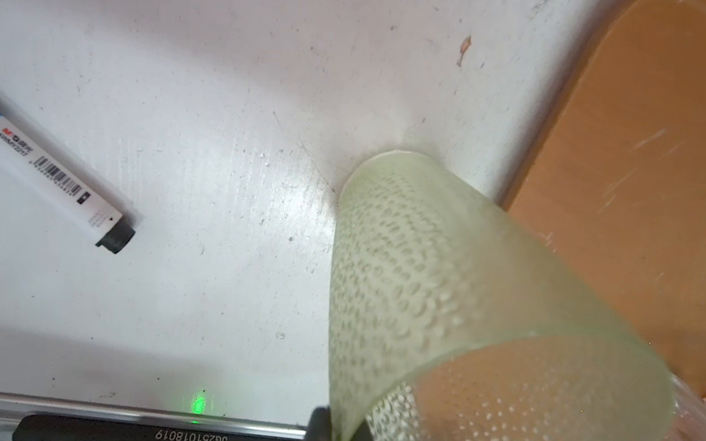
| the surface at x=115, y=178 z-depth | 160 millimetres. |
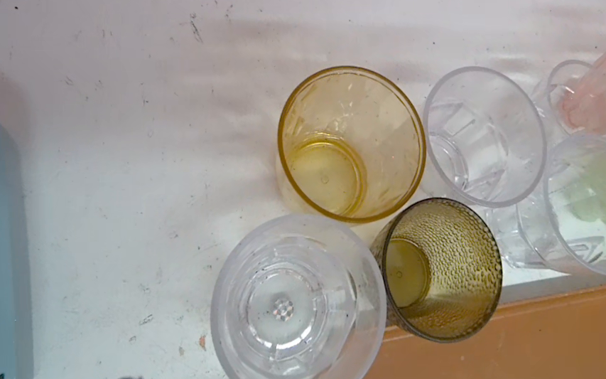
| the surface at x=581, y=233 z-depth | 335 millimetres. |
